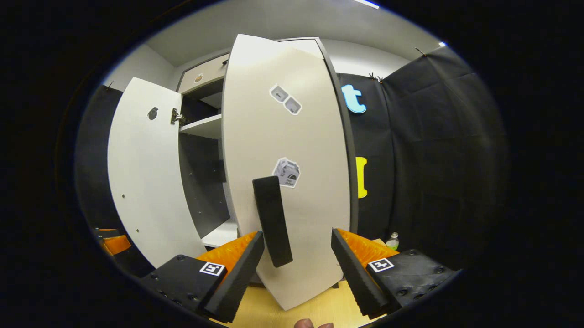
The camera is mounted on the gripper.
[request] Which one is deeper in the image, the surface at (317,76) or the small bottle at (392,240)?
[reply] The small bottle at (392,240).
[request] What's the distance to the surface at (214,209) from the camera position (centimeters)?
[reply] About 54.3 centimeters.
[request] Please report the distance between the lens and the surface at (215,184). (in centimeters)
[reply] About 59.4 centimeters.
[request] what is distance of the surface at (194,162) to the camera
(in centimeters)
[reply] About 45.0 centimeters.
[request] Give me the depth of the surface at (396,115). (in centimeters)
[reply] About 85.8 centimeters.
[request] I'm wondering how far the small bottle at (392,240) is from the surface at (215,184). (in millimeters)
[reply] About 888 millimeters.
